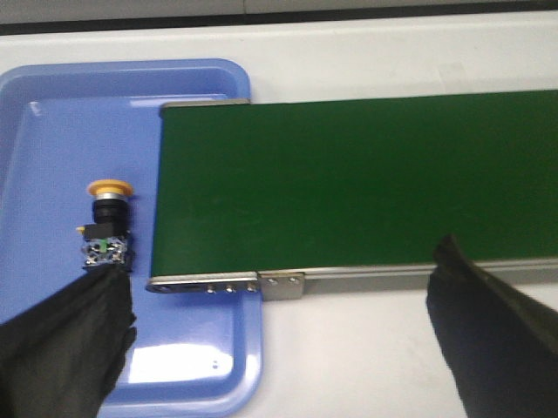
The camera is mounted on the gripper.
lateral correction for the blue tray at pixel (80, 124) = left
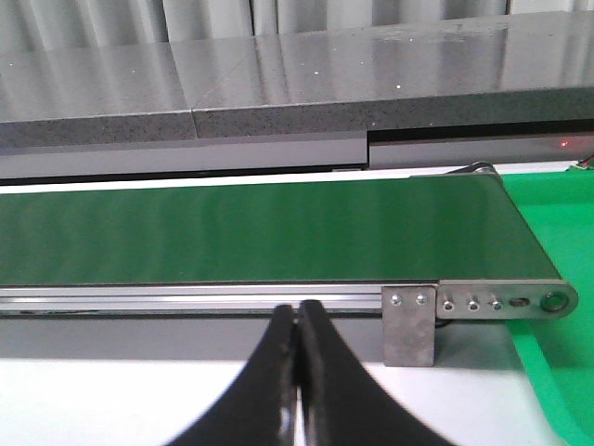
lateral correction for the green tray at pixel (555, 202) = right
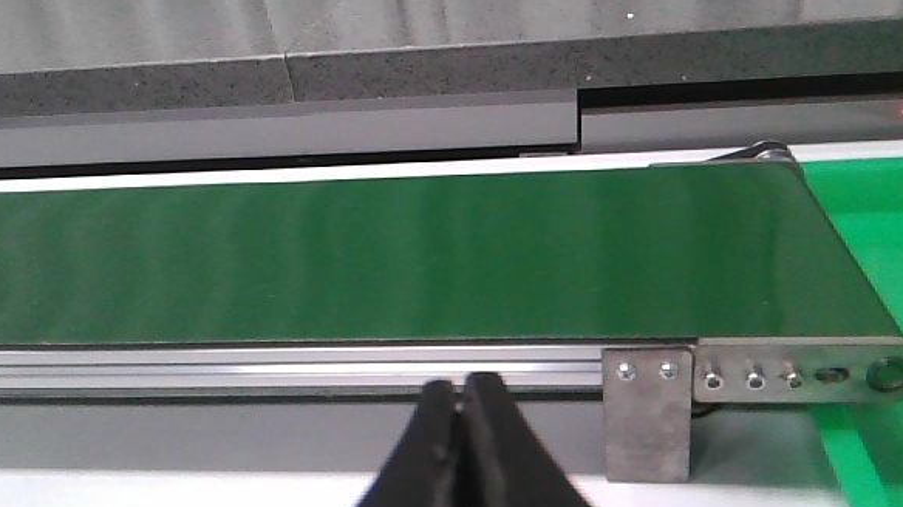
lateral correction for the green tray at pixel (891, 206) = right
